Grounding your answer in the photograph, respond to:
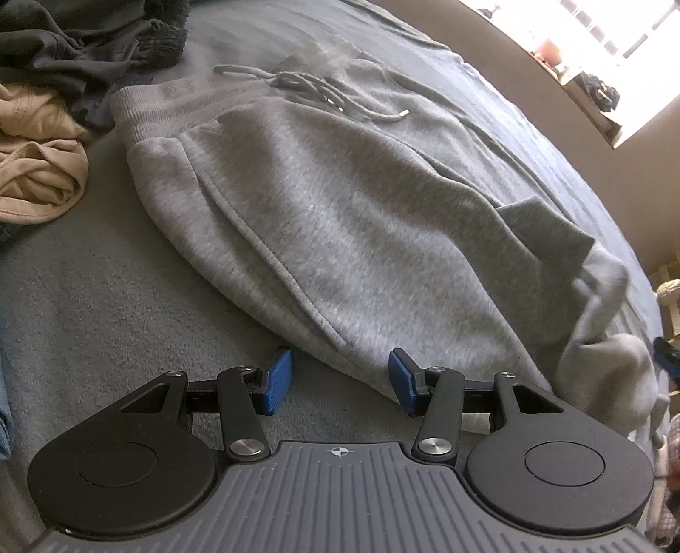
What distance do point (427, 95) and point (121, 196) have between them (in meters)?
0.374

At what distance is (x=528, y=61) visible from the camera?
37.88 inches

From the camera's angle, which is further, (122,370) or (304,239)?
(304,239)

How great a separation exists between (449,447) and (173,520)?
0.060m

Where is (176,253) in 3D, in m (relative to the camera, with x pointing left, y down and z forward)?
(0.089, -0.014, 0.155)

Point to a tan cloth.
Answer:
(38, 170)

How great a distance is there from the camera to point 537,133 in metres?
0.613

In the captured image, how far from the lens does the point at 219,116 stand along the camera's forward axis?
183 millimetres

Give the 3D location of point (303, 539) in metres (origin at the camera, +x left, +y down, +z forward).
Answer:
(0.006, 0.043, 0.040)

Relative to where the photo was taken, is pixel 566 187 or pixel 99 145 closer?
pixel 99 145

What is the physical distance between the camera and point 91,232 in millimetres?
139

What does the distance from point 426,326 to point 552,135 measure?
147.0 cm

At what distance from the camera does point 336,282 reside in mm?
170

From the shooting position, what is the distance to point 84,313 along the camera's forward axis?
0.121 m

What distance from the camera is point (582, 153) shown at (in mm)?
1086

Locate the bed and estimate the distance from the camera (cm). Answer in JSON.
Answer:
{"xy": [106, 298], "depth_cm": 13.0}

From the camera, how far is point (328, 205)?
0.191m

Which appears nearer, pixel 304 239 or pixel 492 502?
pixel 492 502

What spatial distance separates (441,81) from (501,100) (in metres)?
0.262
